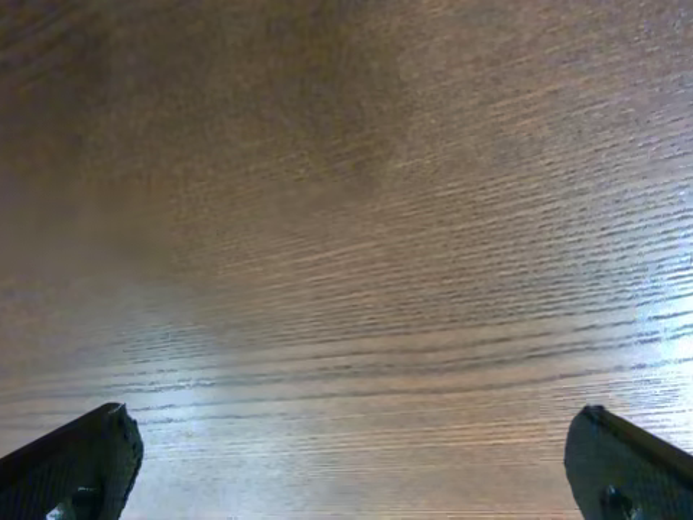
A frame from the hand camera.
distance camera pixel x=410, y=340
About 0.186 metres.
At what distance from the camera does pixel x=256, y=370 appear?
About 0.214 metres.
distance camera pixel x=638, y=311
About 0.158 metres.
How far into the scene is pixel x=596, y=61, counting from the camera?
About 0.134 metres.
From where this photo was taken, how far away is pixel x=29, y=305?
About 0.239 metres.
Identify whichever of pixel x=611, y=191 and pixel x=104, y=432 lies farther from the camera.
Pixel x=611, y=191.
What is the distance between pixel x=596, y=61 and pixel x=638, y=311, measured point to point?
About 0.083 metres.
